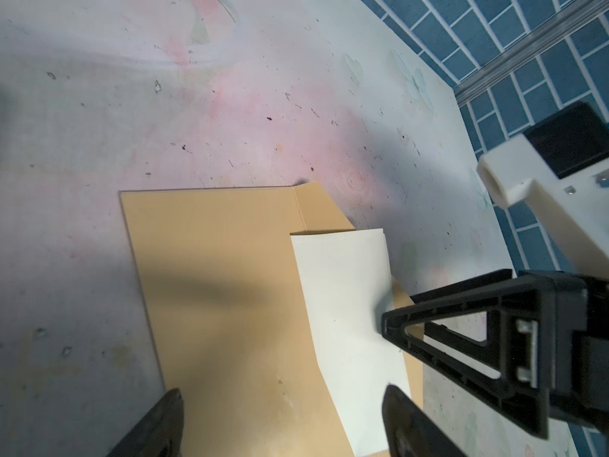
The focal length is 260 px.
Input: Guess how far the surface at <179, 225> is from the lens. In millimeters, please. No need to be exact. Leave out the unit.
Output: 129
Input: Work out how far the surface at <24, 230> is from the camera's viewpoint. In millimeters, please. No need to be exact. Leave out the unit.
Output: 89
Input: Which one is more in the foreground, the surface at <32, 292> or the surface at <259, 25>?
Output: surface at <32, 292>
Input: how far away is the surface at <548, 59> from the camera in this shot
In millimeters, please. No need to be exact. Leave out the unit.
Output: 574
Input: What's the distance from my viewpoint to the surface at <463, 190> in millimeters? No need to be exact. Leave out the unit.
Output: 459
